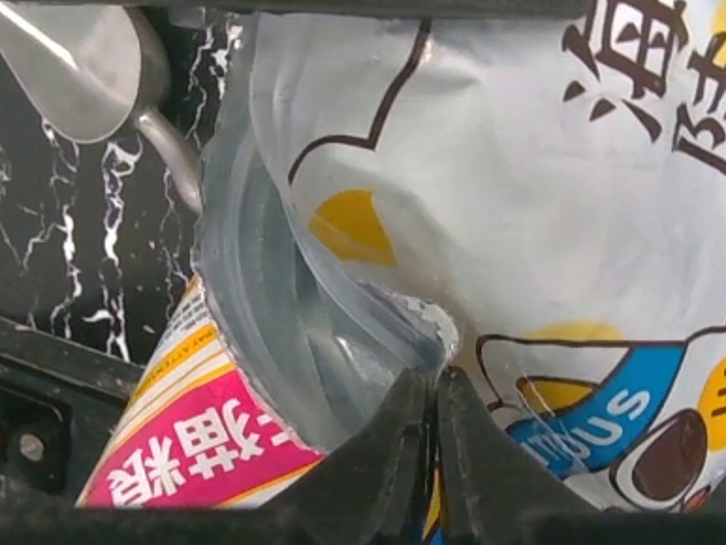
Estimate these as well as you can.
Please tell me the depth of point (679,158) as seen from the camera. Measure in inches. 4.6
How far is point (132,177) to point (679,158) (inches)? 15.2
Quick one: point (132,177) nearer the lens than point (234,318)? no
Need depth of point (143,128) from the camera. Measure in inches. 15.8
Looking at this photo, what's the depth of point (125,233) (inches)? 18.3
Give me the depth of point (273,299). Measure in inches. 5.7
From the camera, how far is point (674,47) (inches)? 4.4
